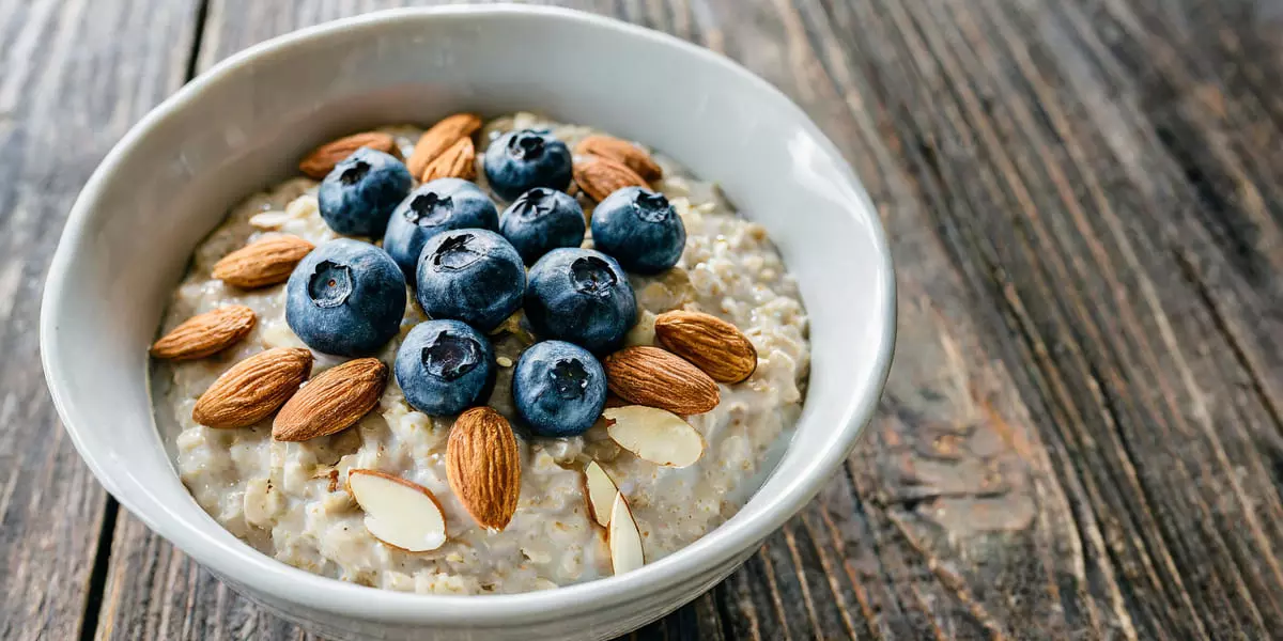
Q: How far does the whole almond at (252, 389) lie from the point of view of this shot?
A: 22.5 cm
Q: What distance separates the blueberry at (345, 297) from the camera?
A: 22.2 cm
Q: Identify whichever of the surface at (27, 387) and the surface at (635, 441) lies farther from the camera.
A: the surface at (27, 387)
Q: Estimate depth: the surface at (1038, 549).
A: 27.5 cm
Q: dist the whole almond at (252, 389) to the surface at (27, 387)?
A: 7.3 cm
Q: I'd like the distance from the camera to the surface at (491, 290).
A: 22.2 cm
